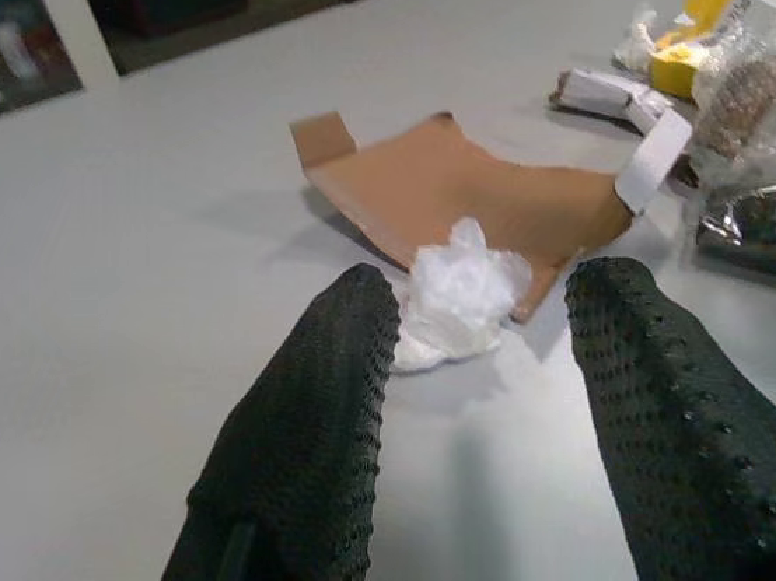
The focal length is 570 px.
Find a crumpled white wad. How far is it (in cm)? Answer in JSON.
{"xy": [458, 294], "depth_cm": 24.9}
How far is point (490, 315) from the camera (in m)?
0.24
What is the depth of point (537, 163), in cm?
39.4
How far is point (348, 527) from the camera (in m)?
0.06
